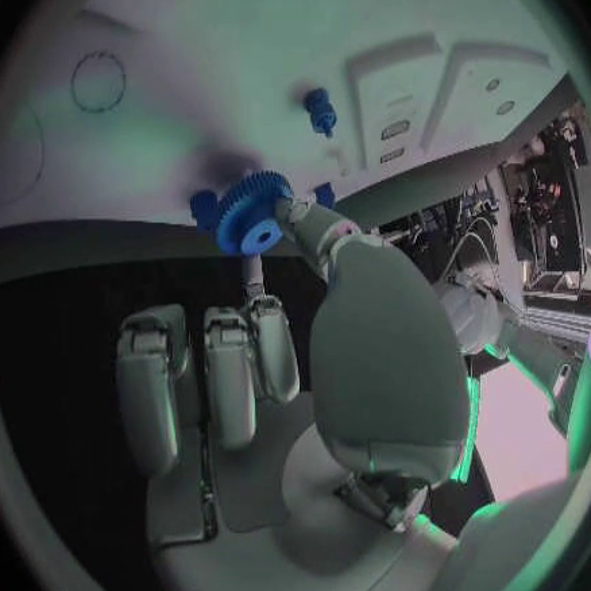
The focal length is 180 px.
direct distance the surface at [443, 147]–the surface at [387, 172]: 73 millimetres.
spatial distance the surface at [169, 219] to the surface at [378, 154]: 194 millimetres.
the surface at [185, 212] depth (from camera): 131 millimetres.
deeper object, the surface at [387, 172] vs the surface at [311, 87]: The surface at [387, 172].
